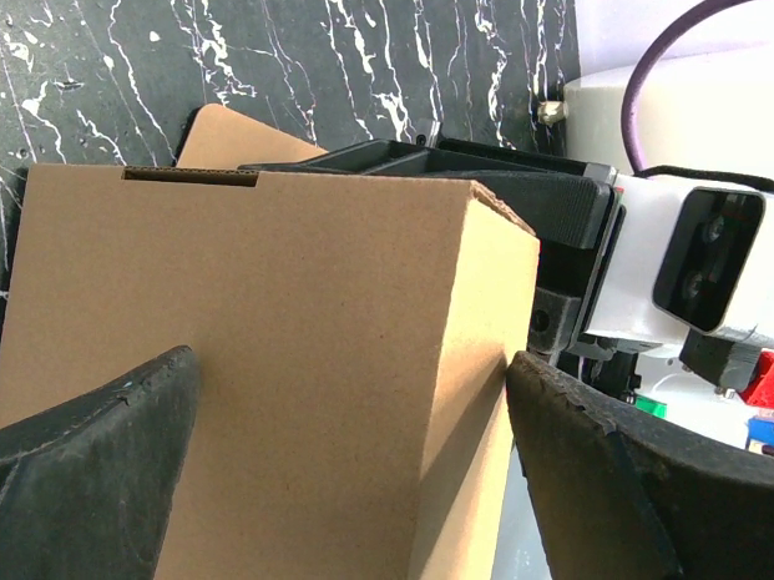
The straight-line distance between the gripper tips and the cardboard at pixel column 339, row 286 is 31 millimetres.
